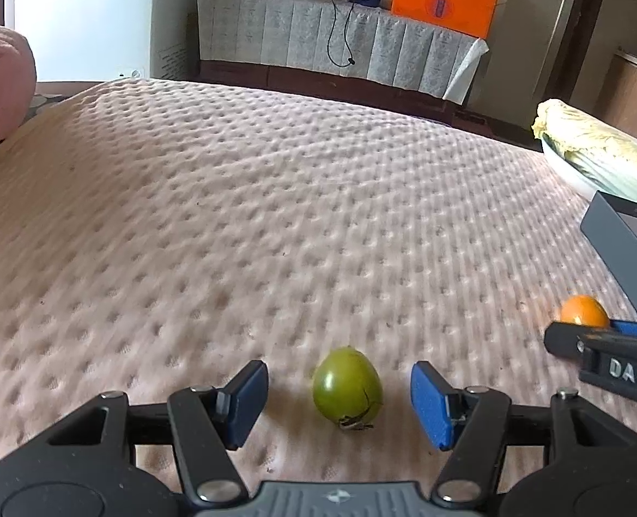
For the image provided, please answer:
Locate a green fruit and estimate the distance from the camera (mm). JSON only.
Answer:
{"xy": [347, 391], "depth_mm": 147}

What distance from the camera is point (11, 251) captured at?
0.202m

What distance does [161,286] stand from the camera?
204 millimetres

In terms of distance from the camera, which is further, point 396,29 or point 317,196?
point 396,29

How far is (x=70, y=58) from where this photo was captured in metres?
1.433

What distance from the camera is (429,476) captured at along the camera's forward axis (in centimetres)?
14.3

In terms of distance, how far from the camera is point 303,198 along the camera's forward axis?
29.0 cm

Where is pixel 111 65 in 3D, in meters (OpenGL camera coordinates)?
(-0.911, 0.848, -1.466)

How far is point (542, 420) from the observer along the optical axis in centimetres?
8.7

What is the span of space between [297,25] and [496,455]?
5.779 feet

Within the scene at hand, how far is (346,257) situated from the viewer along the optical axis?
0.801 ft

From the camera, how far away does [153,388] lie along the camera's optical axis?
6.19 inches

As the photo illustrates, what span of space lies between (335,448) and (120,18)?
5.912 feet

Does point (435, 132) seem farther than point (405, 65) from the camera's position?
No

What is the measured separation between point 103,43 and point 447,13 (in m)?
1.443

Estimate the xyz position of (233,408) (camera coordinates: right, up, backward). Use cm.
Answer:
(-2.4, -4.2, -10.6)

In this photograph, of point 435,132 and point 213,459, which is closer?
point 213,459

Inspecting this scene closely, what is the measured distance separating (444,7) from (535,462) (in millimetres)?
1692
